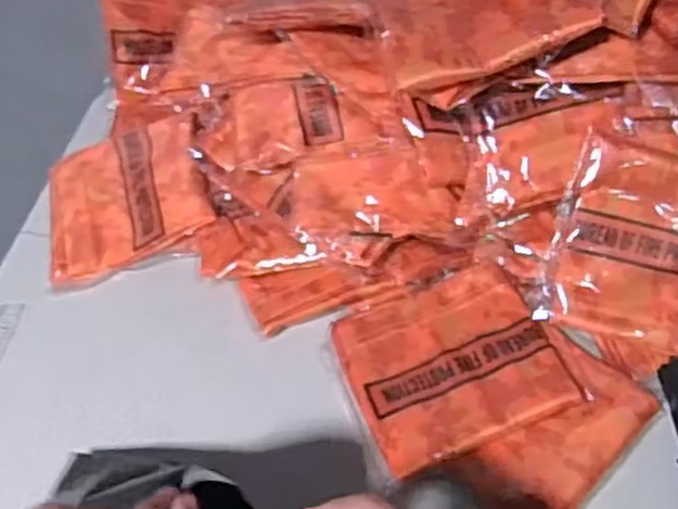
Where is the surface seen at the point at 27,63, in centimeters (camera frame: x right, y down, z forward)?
(-28.0, -17.3, 76.9)

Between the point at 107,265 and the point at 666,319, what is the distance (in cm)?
38.5

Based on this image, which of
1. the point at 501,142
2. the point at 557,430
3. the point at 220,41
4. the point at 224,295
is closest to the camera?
the point at 557,430

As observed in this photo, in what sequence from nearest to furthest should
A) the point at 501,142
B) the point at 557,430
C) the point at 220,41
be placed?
the point at 557,430 < the point at 501,142 < the point at 220,41

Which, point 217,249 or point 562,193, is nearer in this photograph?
point 562,193

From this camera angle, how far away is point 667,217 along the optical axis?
49.6 centimetres

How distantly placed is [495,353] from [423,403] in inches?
2.21

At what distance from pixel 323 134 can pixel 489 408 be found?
0.214m

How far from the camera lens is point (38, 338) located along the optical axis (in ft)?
1.852

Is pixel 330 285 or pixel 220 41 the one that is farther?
pixel 220 41

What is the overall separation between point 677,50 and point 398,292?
235mm

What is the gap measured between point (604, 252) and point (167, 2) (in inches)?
15.81

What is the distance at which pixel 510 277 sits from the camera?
54.2cm

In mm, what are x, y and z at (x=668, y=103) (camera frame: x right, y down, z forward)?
(206, -95, 487)

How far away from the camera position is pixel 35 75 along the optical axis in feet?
2.548

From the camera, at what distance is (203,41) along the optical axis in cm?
63.2

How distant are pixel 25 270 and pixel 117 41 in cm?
22.0

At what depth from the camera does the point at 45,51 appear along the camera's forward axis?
751 mm

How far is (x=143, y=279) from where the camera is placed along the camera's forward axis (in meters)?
0.583

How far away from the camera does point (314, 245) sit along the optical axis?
538 millimetres

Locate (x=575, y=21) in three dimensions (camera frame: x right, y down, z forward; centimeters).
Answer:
(13.6, -13.5, 45.4)

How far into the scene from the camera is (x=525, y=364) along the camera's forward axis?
0.489m
